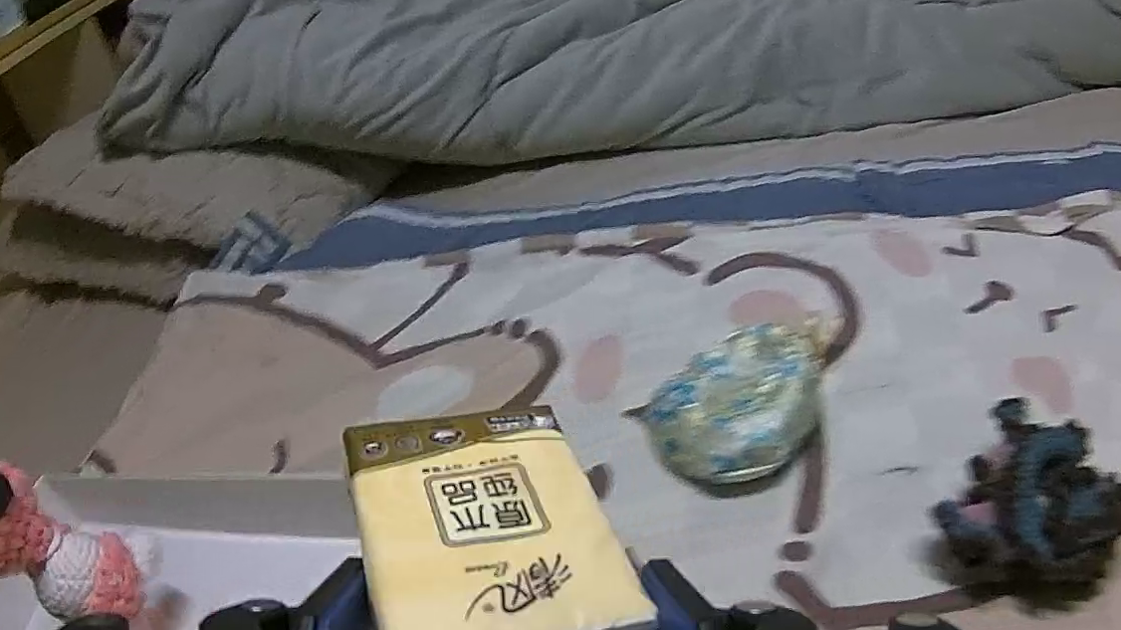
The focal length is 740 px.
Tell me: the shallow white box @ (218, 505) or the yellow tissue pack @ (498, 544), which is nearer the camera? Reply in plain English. Checking the shallow white box @ (218, 505) against the yellow tissue pack @ (498, 544), the one with less depth is the yellow tissue pack.
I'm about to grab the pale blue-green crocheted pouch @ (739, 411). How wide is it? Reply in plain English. The width across the pale blue-green crocheted pouch @ (739, 411) works out to 93 millimetres.
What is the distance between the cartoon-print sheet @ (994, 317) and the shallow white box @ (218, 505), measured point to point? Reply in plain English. The actual distance between the cartoon-print sheet @ (994, 317) and the shallow white box @ (218, 505) is close to 453 millimetres.
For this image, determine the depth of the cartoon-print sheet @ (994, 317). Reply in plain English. The depth of the cartoon-print sheet @ (994, 317) is 354 millimetres.
